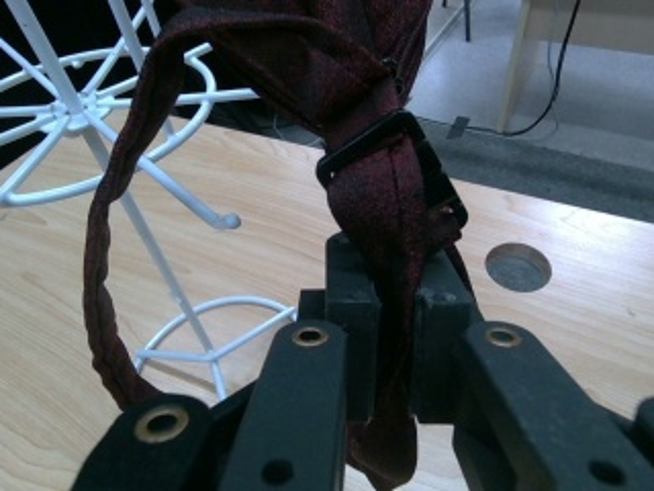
How far into the scene is the surface at (640, 346), counting from the camera?
(a) 286 mm
(b) 427 mm
a

Say the depth of the black plastic buckle at (364, 146).
(a) 49 mm
(b) 234 mm
(c) 139 mm
(d) 82 mm
d

How far back from the lens is the surface at (487, 127)?
(a) 2994 mm
(b) 1542 mm
(c) 5815 mm
(d) 11294 mm
b

Which is the more faraway one, the surface at (426, 60) or the surface at (436, 359)?
(a) the surface at (426, 60)
(b) the surface at (436, 359)
a

Range to the surface at (348, 64)?
(a) 81 mm
(b) 38 mm
(c) 173 mm
a

